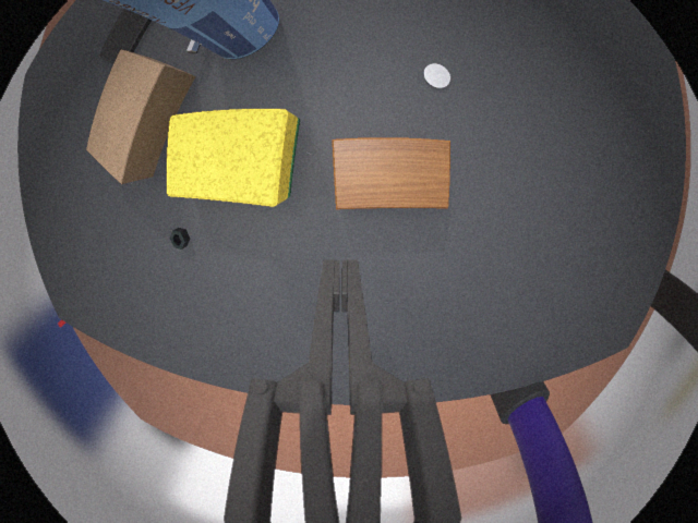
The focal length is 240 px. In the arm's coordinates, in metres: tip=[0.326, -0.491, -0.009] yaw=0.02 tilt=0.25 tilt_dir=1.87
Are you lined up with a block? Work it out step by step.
Block: pixel (390, 172)
Going straight down, the gripper lands at: (346, 232)
Gap right in the picture ~ 0.025 m
Gap up in the picture ~ 0.044 m
Picture right, in the arm's axes = (cos(yaw), sin(yaw)) = (cos(0.02), sin(0.02)) = (1.000, 0.020)
Picture up, in the arm's axes = (-sin(yaw), cos(yaw)) = (-0.020, 1.000)
Move = gap right * picture right + gap up * picture up = 0.025 * (1.000, 0.020) + 0.044 * (-0.020, 1.000) = (0.024, 0.044) m
Target = tip + move = (0.326, -0.491) + (0.024, 0.044) = (0.350, -0.447) m
Length of the move = sqrt(0.024**2 + 0.044**2) = 0.050 m
Lined up (within 0.02 m)? 0.050 >= 0.02, so no
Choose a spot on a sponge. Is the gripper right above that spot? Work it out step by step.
Sponge: pixel (232, 155)
Going straight down, the gripper lands at: (346, 232)
Gap right in the picture ~ -0.065 m
Gap up in the picture ~ 0.056 m
Picture right, in the arm's axes = (cos(yaw), sin(yaw)) = (cos(0.02), sin(0.02)) = (1.000, 0.020)
Picture up, in the arm's axes = (-sin(yaw), cos(yaw)) = (-0.020, 1.000)
Move = gap right * picture right + gap up * picture up = -0.065 * (1.000, 0.020) + 0.056 * (-0.020, 1.000) = (-0.066, 0.055) m
Target = tip + move = (0.326, -0.491) + (-0.066, 0.055) = (0.260, -0.436) m
Length of the move = sqrt((-0.066)**2 + 0.055**2) = 0.086 m
Lined up (within 0.02 m)? 0.086 >= 0.02, so no
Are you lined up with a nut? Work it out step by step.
Nut: pixel (177, 239)
Going straight down, the gripper lands at: (346, 232)
Gap right in the picture ~ -0.148 m
Gap up in the picture ~ -0.005 m
Picture right, in the arm's axes = (cos(yaw), sin(yaw)) = (cos(0.02), sin(0.02)) = (1.000, 0.020)
Picture up, in the arm's axes = (-sin(yaw), cos(yaw)) = (-0.020, 1.000)
Move = gap right * picture right + gap up * picture up = -0.148 * (1.000, 0.020) + (-0.005) * (-0.020, 1.000) = (-0.148, -0.008) m
Target = tip + move = (0.326, -0.491) + (-0.148, -0.008) = (0.178, -0.499) m
Length of the move = sqrt((-0.148)**2 + (-0.008)**2) = 0.148 m
Lined up (within 0.02 m)? 0.148 >= 0.02, so no
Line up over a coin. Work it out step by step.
Coin: pixel (436, 75)
Going straight down, the gripper lands at: (346, 232)
Gap right in the picture ~ 0.057 m
Gap up in the picture ~ 0.114 m
Picture right, in the arm's axes = (cos(yaw), sin(yaw)) = (cos(0.02), sin(0.02)) = (1.000, 0.020)
Picture up, in the arm's axes = (-sin(yaw), cos(yaw)) = (-0.020, 1.000)
Move = gap right * picture right + gap up * picture up = 0.057 * (1.000, 0.020) + 0.114 * (-0.020, 1.000) = (0.055, 0.115) m
Target = tip + move = (0.326, -0.491) + (0.055, 0.115) = (0.381, -0.376) m
Length of the move = sqrt(0.055**2 + 0.115**2) = 0.127 m
Already lined up (within 0.02 m)? 0.127 >= 0.02, so no
